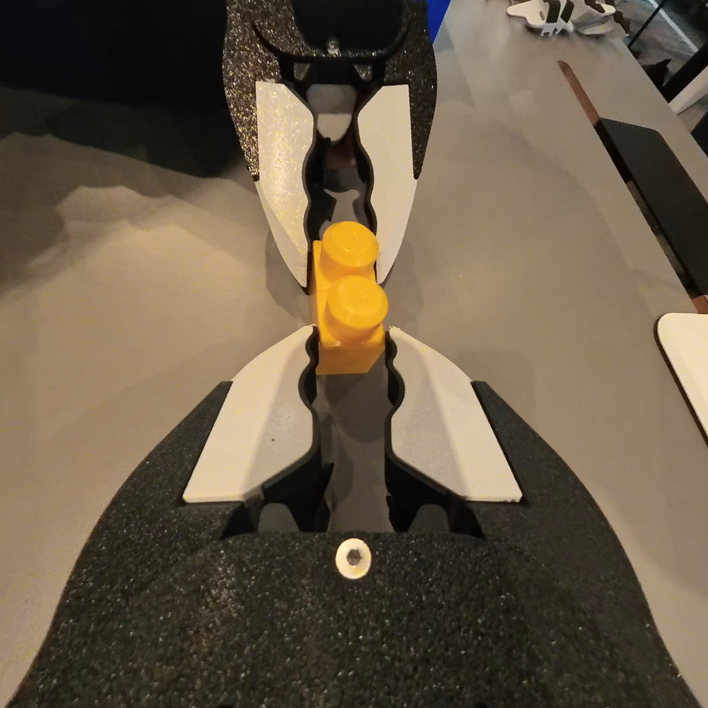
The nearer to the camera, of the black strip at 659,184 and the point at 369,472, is the point at 369,472.
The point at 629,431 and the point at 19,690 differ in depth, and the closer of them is the point at 19,690.
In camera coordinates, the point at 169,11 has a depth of 17.3 cm.
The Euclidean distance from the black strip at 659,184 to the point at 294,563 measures 50.6 cm.
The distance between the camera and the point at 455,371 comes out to 9.8 cm.
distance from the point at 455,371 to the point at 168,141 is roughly 25.4 cm
